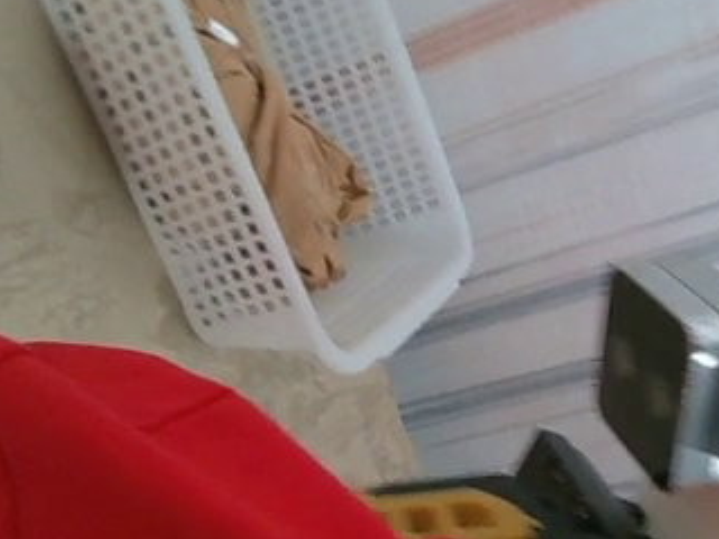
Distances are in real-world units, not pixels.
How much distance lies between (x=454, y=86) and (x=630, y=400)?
22.94 inches

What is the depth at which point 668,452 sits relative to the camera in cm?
17.6

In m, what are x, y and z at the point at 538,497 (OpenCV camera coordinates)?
(0.044, 0.056, 0.210)

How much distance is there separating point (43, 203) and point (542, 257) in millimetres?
404

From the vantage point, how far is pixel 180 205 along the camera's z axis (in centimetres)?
50.2

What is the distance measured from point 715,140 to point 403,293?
0.919ft

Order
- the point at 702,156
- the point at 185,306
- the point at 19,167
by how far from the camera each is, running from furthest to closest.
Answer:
the point at 702,156 → the point at 185,306 → the point at 19,167

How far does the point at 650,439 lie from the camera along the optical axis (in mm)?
183

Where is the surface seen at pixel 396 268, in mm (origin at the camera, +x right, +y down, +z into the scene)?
(29, 0, 655)

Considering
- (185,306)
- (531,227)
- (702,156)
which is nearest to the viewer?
(185,306)

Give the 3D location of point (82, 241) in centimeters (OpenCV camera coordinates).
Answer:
(-14.6, -1.4, 49.6)

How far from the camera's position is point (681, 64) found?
663mm

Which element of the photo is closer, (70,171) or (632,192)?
(70,171)

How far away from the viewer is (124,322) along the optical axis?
1.650 ft

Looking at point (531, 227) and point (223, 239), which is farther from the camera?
point (531, 227)

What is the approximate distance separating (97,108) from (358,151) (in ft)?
0.739

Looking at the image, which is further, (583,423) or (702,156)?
(583,423)

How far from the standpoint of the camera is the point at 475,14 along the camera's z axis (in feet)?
2.389

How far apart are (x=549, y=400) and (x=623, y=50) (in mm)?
299

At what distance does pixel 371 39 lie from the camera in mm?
670

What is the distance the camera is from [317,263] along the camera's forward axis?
582 millimetres

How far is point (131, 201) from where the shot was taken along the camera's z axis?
0.538 meters

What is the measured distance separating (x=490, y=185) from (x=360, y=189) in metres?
0.128
